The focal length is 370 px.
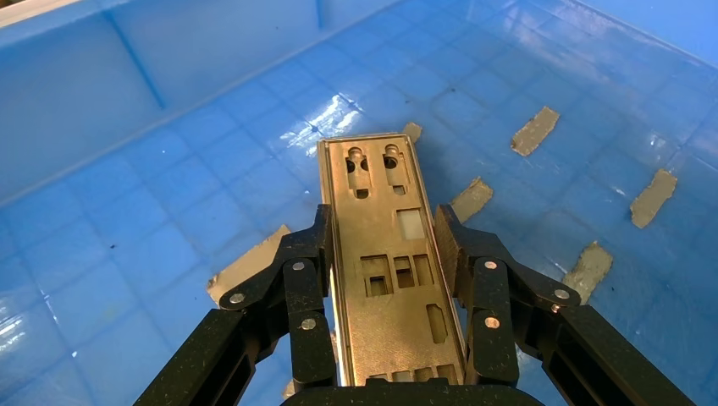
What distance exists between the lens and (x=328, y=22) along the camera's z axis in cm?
25.0

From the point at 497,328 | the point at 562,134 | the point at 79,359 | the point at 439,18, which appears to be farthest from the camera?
the point at 439,18

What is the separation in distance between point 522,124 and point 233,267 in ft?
0.59

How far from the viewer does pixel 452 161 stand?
0.20m

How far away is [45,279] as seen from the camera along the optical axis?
0.17m

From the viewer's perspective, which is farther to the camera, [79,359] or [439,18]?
[439,18]

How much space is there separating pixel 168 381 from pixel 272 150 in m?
0.15

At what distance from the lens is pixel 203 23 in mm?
196

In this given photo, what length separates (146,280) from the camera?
0.17 m

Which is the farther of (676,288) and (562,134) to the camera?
(562,134)

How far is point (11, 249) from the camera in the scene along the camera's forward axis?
0.572 ft

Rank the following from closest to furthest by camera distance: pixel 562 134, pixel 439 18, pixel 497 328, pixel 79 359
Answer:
1. pixel 497 328
2. pixel 79 359
3. pixel 562 134
4. pixel 439 18

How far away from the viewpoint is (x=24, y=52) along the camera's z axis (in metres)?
0.15

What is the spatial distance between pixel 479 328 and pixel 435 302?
0.178ft

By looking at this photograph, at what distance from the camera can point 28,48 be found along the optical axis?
15.5 cm

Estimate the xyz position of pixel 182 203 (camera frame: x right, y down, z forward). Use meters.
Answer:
(-0.091, -0.002, 0.189)

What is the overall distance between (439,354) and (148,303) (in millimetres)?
126

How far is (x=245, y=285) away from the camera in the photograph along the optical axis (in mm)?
110

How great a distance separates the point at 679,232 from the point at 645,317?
5.4 cm

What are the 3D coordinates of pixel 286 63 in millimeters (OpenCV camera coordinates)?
(-49, -97, 245)

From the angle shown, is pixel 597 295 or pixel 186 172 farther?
pixel 186 172

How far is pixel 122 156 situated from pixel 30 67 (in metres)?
0.06

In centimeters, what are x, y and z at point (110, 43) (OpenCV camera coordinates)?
(-11.8, -7.8, 17.3)
